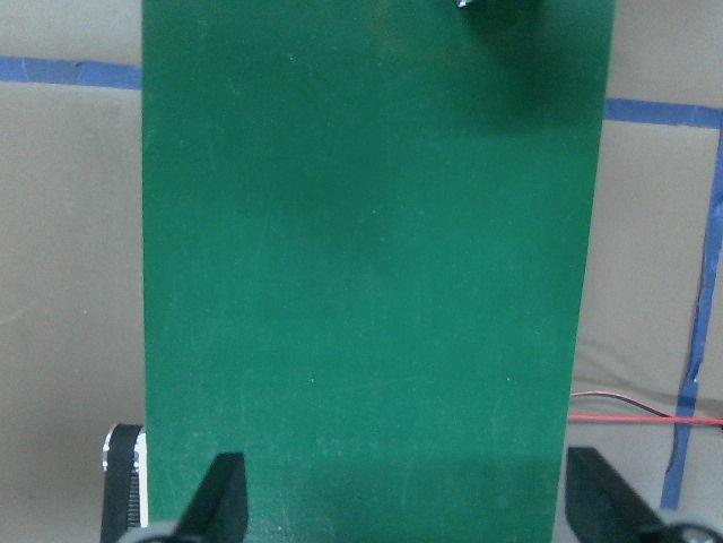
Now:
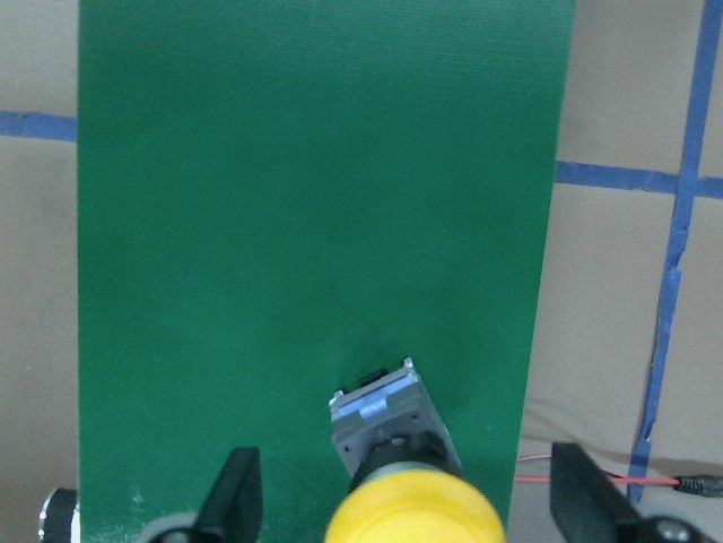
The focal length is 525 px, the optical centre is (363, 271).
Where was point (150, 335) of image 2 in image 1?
[215, 255]
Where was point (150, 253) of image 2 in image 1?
[215, 174]
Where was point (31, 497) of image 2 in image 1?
[88, 440]
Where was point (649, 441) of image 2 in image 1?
[696, 382]
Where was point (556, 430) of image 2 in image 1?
[603, 372]
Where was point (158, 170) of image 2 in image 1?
[222, 90]
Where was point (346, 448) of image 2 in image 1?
moved
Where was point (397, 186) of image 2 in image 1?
[453, 102]
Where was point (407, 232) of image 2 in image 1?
[464, 149]
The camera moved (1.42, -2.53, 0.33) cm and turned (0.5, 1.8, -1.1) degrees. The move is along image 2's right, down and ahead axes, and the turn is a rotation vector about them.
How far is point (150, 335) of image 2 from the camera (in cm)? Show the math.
Match in image 1: (215, 255)
Lens distortion: small
With the camera's turn undone = (215, 255) rotated by (-0.5, -1.8, 1.1) degrees = (197, 256)
Shift in y = 256 − 335 = -79 px
Pixels from centre = 256 − 271 = -15 px
Depth = (focal length × move down − pixels from centre × move ahead) ÷ shift = (525 × (-2.53) − (-15) × 0.33) ÷ (-79) = (-1328.25 − (-4.95)) ÷ (-79) = -1323.3 ÷ (-79) = 16.8 cm
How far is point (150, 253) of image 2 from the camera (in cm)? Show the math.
Match in image 1: (215, 174)
Lens distortion: small
With the camera's turn undone = (215, 174) rotated by (-0.5, -1.8, 1.1) degrees = (199, 175)
Shift in y = 175 − 253 = -78 px
Pixels from centre = 175 − 271 = -96 px
Depth = (focal length × move down − pixels from centre × move ahead) ÷ shift = (525 × (-2.53) − (-96) × 0.33) ÷ (-78) = (-1328.25 − (-31.68)) ÷ (-78) = -1296.57 ÷ (-78) = 16.6 cm
